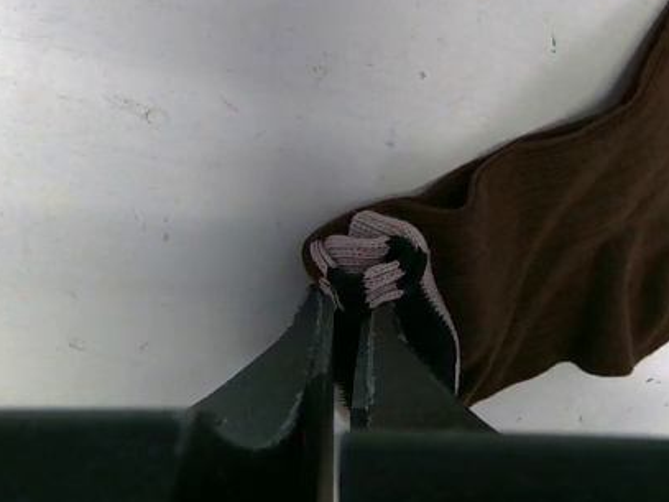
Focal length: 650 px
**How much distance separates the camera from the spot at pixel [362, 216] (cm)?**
About 15.0 centimetres.

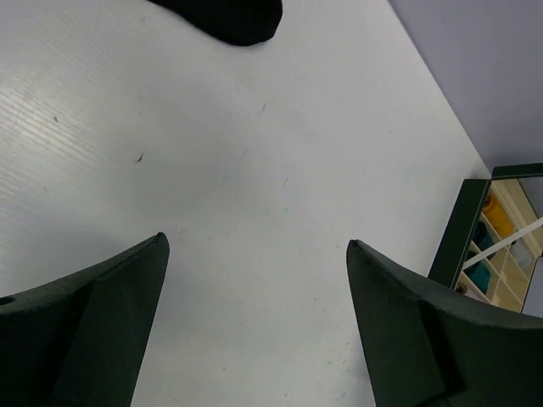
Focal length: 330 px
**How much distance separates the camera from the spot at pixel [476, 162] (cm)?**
About 65.7 centimetres.

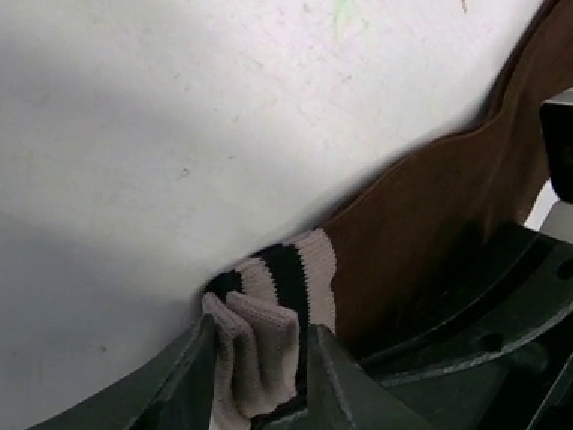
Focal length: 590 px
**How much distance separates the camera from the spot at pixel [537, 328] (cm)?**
About 17.2 centimetres.

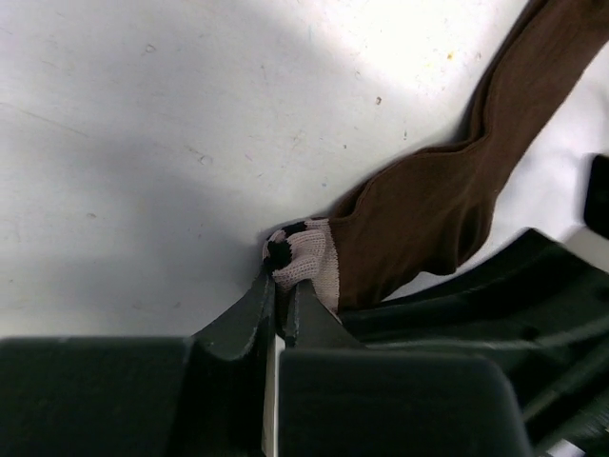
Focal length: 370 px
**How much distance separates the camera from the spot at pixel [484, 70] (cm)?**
About 18.0 centimetres.

